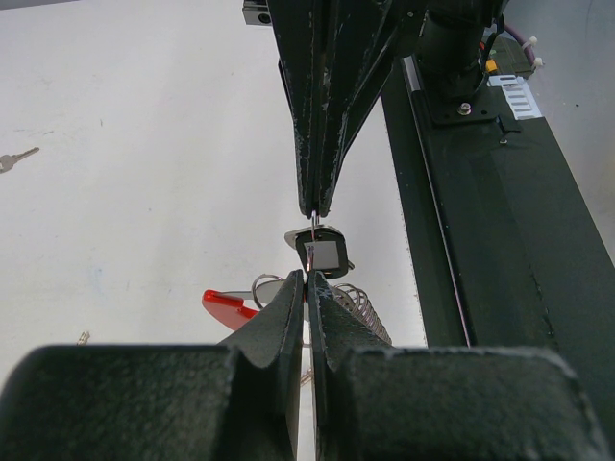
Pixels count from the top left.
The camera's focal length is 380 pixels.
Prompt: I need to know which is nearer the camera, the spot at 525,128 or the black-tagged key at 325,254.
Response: black-tagged key at 325,254

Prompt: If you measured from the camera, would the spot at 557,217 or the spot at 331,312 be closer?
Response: spot at 331,312

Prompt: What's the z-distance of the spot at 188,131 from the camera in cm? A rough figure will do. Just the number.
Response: 44

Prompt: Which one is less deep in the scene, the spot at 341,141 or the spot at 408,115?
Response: spot at 341,141

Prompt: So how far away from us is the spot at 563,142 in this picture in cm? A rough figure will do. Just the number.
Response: 38

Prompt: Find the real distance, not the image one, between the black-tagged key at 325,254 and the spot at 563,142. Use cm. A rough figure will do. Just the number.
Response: 35

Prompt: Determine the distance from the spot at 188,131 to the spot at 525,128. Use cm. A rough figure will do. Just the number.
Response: 37

